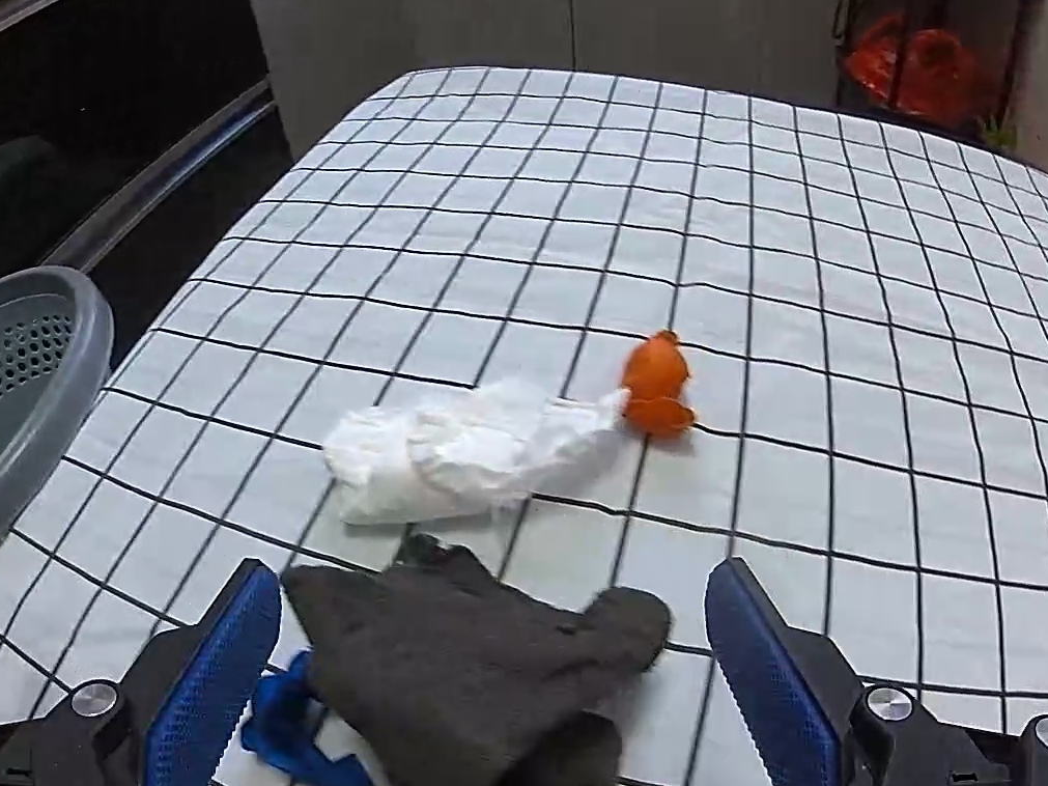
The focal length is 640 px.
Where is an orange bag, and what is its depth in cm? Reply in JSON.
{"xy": [916, 67], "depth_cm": 62.7}
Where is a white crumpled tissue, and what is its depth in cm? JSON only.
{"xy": [459, 456], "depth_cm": 22.1}
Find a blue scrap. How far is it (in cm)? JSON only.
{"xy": [293, 731], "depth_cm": 17.6}
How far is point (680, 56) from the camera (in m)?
1.053
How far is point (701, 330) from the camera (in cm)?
28.9
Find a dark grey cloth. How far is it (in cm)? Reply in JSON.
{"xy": [480, 684], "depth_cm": 15.3}
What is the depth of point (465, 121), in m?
0.476
